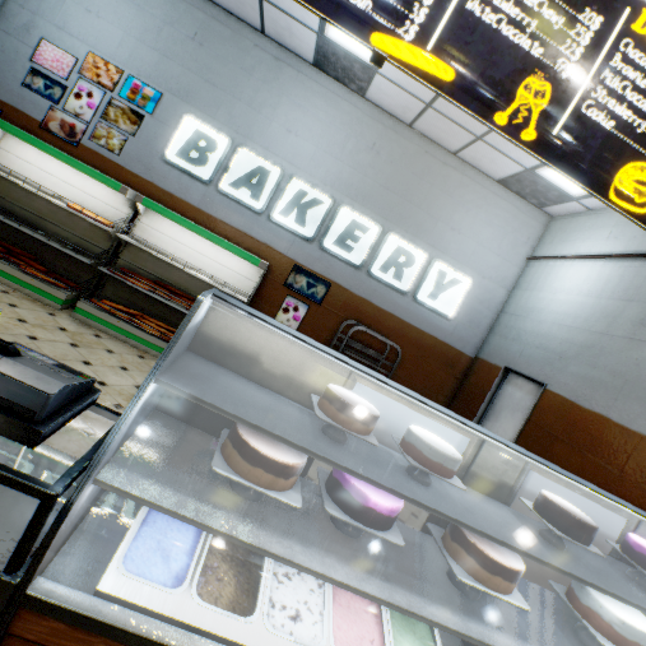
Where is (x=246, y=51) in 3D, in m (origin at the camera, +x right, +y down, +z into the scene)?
(-1.18, -4.20, 6.06)

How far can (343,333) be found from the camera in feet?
22.5

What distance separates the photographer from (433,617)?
1830 millimetres

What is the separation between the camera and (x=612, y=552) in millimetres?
2747

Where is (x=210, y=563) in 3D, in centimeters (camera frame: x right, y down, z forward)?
(-49, 105, 187)

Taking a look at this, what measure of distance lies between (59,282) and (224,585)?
17.2 feet

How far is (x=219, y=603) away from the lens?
174 cm

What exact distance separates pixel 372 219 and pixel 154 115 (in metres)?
3.72

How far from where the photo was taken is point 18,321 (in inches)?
188

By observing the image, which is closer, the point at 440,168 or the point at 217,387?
the point at 217,387

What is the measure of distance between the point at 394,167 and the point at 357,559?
19.6 ft

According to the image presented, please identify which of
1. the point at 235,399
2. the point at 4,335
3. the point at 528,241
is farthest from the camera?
the point at 528,241

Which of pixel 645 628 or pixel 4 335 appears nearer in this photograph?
pixel 645 628

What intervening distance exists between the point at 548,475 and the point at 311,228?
493 cm

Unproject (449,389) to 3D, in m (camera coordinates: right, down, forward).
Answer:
(2.23, 1.14, 7.21)

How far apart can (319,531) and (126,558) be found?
816mm

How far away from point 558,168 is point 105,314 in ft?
18.5

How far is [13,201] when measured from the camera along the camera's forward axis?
595 centimetres

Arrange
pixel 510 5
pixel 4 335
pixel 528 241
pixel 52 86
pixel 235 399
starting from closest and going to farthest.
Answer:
pixel 235 399 → pixel 510 5 → pixel 4 335 → pixel 52 86 → pixel 528 241

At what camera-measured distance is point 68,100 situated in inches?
232

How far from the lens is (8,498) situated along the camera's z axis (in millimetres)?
1658

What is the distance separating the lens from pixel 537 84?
8.35ft

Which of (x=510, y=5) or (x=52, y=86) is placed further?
(x=52, y=86)
